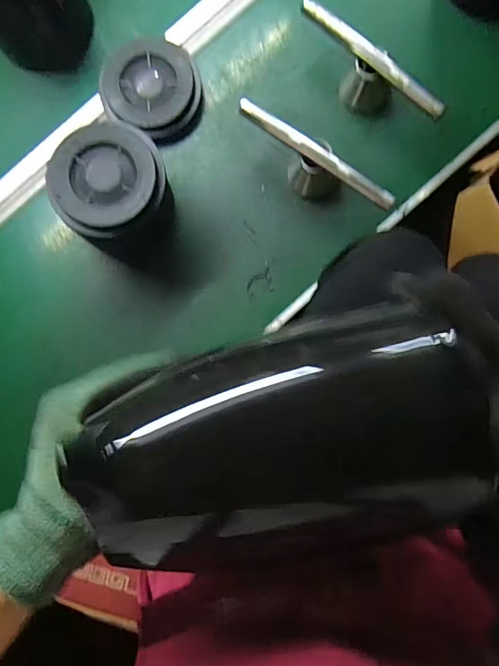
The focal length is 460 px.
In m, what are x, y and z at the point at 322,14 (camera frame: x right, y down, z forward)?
(0.082, -0.357, 0.516)

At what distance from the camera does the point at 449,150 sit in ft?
1.823

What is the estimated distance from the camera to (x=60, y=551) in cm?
24.6

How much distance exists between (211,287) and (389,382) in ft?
1.089

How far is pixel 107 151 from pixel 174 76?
15.9 cm

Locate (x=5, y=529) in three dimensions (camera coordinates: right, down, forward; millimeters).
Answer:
(-133, 107, 250)

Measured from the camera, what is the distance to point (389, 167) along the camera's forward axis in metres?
0.564

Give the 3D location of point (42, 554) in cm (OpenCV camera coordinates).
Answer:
(-11.0, 11.7, 24.3)

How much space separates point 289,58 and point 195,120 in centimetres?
14.3

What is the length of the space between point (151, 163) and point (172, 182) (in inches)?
3.59

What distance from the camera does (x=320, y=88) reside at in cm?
58.2

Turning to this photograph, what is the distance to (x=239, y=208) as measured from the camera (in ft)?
1.884

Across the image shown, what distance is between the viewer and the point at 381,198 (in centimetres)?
50.4

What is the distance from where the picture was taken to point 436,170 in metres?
0.554

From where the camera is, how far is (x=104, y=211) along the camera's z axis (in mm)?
482

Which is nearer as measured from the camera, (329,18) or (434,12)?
(329,18)

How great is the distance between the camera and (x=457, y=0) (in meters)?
0.565

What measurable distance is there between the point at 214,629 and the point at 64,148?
0.460 m

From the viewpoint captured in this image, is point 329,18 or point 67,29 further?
point 67,29

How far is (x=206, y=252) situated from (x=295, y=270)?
0.112m
